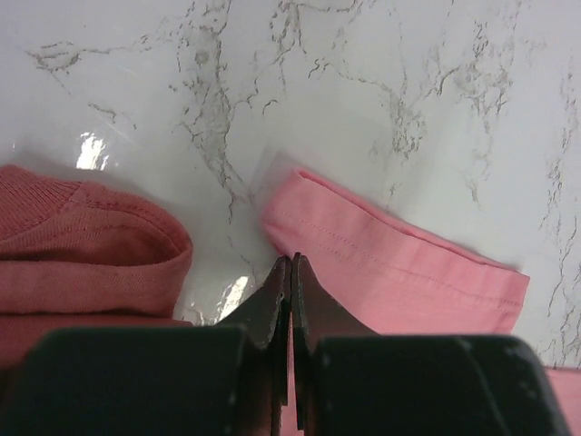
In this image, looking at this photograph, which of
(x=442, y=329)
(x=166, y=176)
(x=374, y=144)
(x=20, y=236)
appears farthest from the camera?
(x=442, y=329)

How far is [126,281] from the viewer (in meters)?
0.115

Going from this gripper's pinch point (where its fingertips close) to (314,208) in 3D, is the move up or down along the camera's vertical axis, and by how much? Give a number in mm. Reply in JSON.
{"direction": "up", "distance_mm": 23}

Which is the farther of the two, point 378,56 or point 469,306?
point 469,306

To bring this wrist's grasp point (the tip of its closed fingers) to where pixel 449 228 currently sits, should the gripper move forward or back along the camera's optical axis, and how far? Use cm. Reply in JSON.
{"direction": "forward", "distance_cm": 3.1}

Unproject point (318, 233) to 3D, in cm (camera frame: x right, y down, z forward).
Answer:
(1.0, 0.6, 15.3)

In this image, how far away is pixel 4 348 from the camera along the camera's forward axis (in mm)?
106

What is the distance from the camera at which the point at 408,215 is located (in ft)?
0.555

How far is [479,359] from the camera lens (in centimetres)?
3.2

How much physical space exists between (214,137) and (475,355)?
0.115 metres

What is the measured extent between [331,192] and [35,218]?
10.4cm

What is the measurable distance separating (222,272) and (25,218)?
69 mm

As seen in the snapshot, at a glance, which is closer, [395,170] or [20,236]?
[20,236]

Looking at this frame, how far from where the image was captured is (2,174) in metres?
0.102

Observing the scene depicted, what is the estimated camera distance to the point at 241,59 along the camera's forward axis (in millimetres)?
123

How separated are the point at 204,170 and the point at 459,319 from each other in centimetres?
16.4

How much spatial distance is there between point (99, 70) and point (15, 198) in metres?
0.046

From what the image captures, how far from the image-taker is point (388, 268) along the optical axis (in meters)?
0.172

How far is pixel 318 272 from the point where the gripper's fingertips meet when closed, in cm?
1.7

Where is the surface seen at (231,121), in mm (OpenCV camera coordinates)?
(-23, -36, 129)

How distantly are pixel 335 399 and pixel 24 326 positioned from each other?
12.2 cm

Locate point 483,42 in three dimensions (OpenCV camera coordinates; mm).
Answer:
(81, -77, 152)

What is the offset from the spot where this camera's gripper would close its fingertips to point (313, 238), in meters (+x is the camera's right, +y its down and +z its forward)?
(0.009, -0.011, 0.004)

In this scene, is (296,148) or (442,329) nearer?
(296,148)

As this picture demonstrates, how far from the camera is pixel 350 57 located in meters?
0.136

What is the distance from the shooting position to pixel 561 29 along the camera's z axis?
0.163m

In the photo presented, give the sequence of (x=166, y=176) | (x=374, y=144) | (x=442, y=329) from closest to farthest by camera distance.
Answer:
(x=166, y=176)
(x=374, y=144)
(x=442, y=329)
